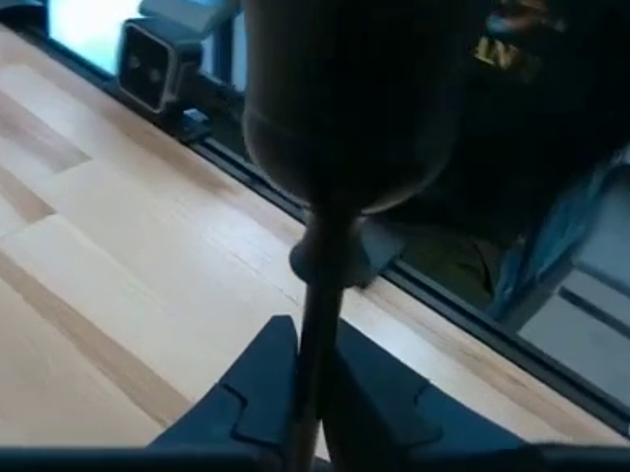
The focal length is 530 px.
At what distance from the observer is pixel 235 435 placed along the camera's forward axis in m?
0.060

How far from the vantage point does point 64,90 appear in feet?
1.139

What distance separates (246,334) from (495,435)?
0.189 metres

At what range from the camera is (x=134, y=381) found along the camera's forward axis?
0.674 ft

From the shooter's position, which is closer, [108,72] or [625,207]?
[108,72]

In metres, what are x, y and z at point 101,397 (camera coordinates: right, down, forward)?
(-0.083, 0.063, 0.196)

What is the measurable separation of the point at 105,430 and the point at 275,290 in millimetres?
111

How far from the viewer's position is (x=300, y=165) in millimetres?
76

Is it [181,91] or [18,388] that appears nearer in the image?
[18,388]

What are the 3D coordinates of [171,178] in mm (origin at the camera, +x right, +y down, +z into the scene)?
(-87, -35, 312)

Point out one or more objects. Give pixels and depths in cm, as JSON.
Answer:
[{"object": "cup", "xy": [347, 101], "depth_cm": 7.0}]

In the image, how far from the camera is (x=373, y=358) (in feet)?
0.276

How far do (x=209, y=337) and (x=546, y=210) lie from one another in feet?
2.062

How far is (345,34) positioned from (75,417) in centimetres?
17.8

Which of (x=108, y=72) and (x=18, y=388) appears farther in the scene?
(x=108, y=72)

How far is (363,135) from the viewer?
73 mm

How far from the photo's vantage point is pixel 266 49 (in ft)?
0.234

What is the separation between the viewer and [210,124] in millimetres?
339
